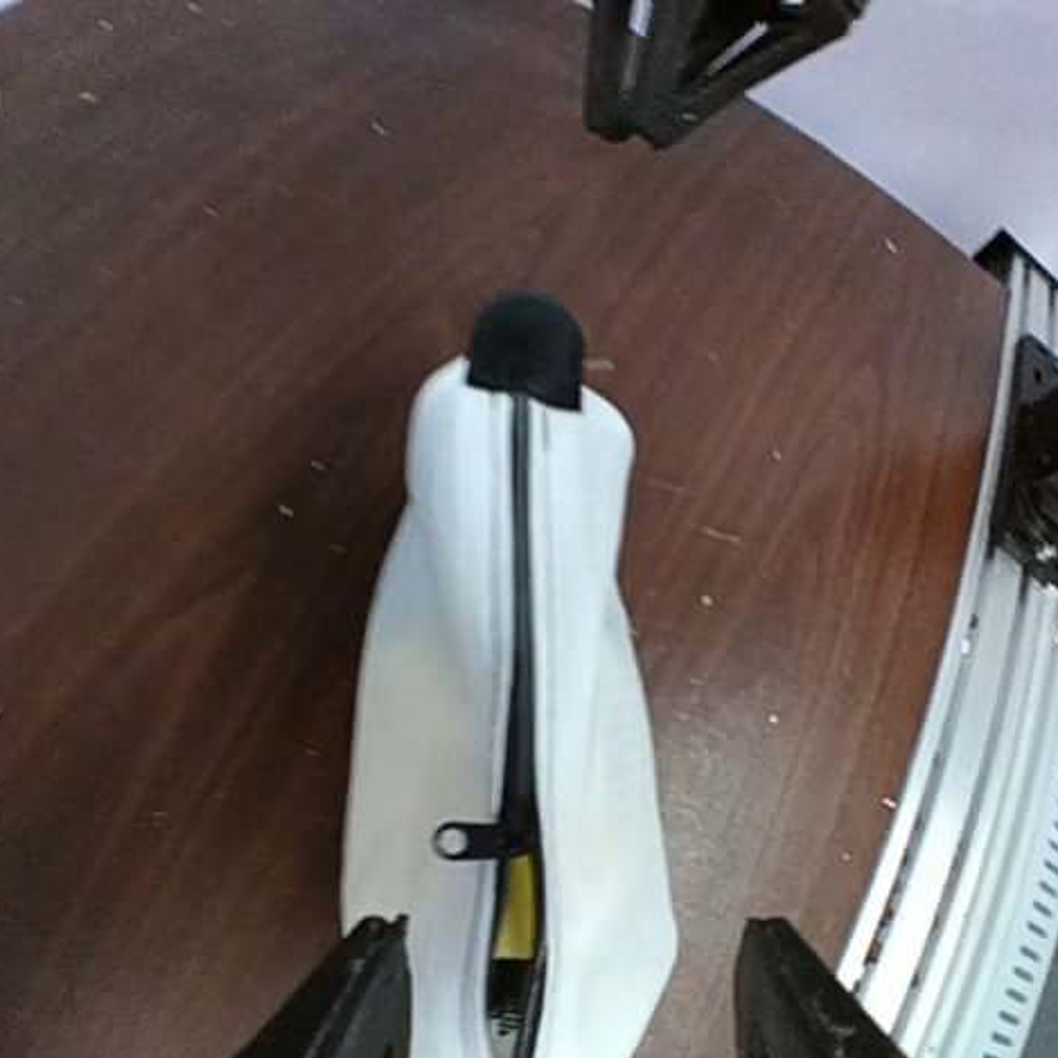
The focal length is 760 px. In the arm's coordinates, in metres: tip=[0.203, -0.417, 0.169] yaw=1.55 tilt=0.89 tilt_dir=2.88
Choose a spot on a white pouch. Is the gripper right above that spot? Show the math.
White pouch: at (504, 817)
Where the gripper would land: (497, 935)
Error right in the picture ≈ 0.001 m
Error up in the picture ≈ 0.024 m
Picture right, in the arm's axes = (cos(yaw), sin(yaw)) = (cos(1.55), sin(1.55)) = (0.021, 1.000)
Picture up, in the arm's axes = (-sin(yaw), cos(yaw)) = (-1.000, 0.021)
Move = error right · picture right + error up · picture up = 0.001 · (0.021, 1.000) + 0.024 · (-1.000, 0.021) = (-0.024, 0.002) m
Target = tip + move = (0.203, -0.417) + (-0.024, 0.002) = (0.179, -0.415) m
Distance to move = √((-0.024)² + 0.002²) = 0.024 m
Lined up (within 0.02 m)? 0.024 ≥ 0.02, so no
